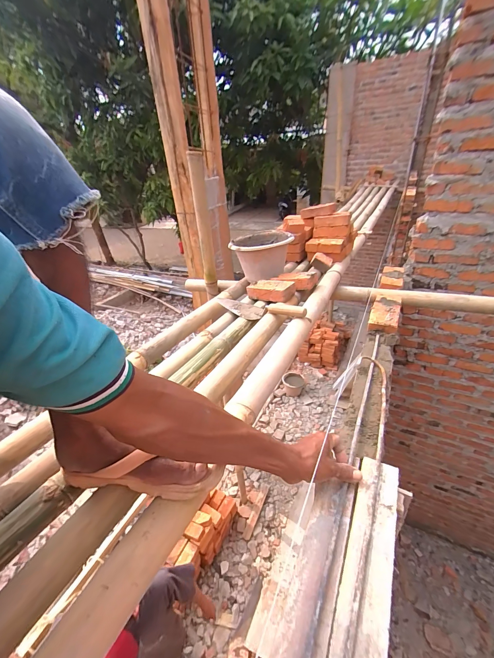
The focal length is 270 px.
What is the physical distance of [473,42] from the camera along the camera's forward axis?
84.6cm

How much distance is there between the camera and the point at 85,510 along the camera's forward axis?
0.384 metres

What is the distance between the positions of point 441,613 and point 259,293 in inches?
89.71

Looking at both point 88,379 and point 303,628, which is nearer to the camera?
point 88,379

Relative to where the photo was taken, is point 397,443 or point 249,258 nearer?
point 249,258

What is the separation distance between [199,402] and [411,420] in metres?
1.695

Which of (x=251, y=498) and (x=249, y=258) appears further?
(x=251, y=498)

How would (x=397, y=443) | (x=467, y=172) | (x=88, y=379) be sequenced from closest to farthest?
(x=88, y=379) < (x=467, y=172) < (x=397, y=443)

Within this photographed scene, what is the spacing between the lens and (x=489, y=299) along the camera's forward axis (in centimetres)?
91.3

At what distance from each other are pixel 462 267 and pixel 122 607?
145.3 cm

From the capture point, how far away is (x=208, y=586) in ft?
5.917

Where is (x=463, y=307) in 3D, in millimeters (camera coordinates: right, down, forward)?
(753, -74, 953)

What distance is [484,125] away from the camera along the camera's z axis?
0.936 m

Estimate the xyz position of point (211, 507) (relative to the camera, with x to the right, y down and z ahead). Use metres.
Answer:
(-0.256, 1.284, 1.972)

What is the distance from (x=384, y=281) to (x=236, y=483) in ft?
6.790

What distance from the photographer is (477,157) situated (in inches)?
38.64

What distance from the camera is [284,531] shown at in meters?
2.070

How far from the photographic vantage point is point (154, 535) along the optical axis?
1.160 feet

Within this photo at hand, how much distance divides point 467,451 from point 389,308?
1.259 metres

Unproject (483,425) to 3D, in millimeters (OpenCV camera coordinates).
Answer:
(1232, 505, 1431)

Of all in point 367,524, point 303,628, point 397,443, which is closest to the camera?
point 303,628

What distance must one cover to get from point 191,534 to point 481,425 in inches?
71.45

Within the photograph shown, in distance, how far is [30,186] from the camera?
9.95 inches
